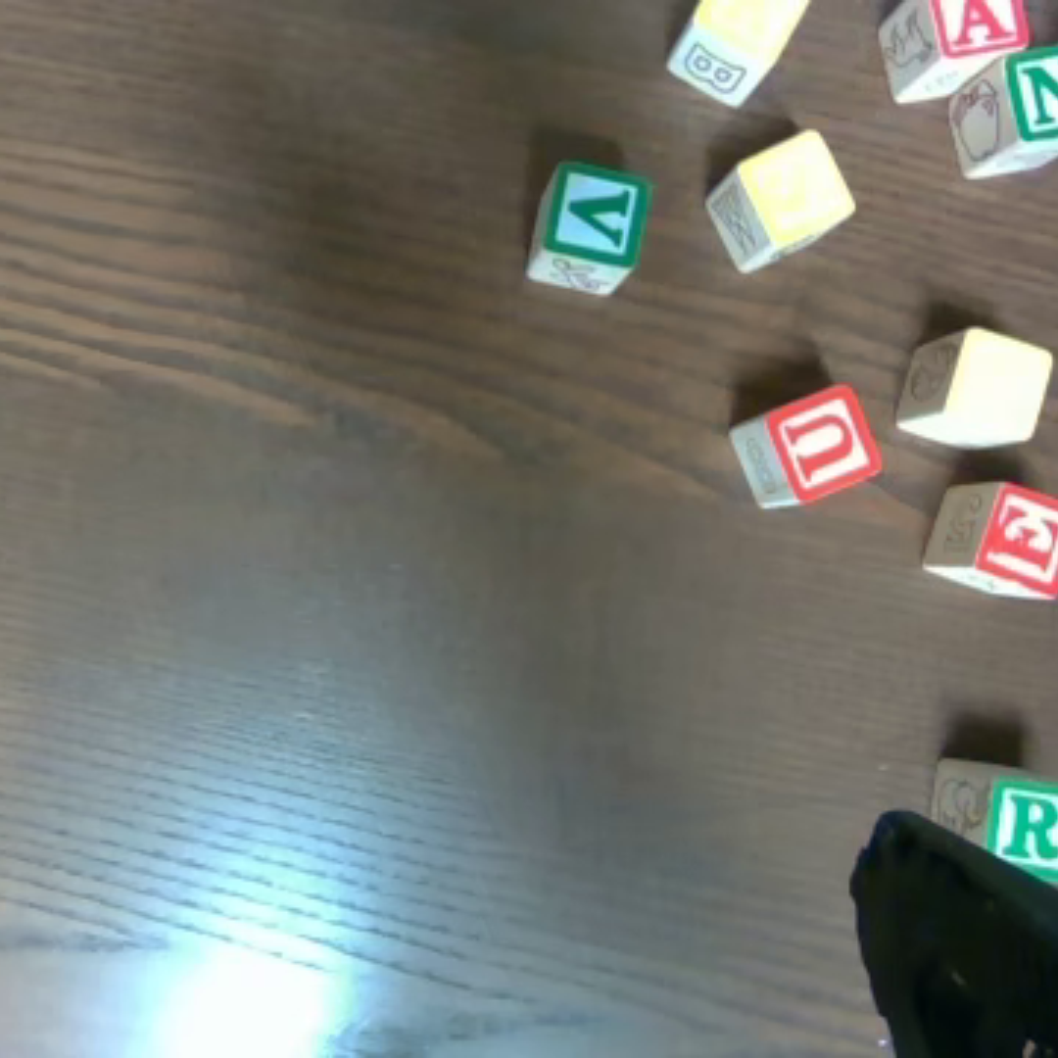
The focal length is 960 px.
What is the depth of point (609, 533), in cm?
32.5
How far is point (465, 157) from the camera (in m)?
0.329
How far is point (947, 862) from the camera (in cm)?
7.9
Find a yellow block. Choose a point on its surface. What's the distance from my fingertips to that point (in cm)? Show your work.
Where the fingertips would meet: pixel (379, 869), depth ≈ 9.5 cm
Yellow block: pixel (789, 174), depth ≈ 29.9 cm
Forward = object depth - fingertip depth = 29.9 - 9.5 = 20.4 cm
Right of the fingertips ≈ 12.7 cm
Down from the fingertips ≈ -14.6 cm
Distance = √(forward² + right² + down²) = √(20.4² + 12.7² + (-14.6)²) = 28.1 cm
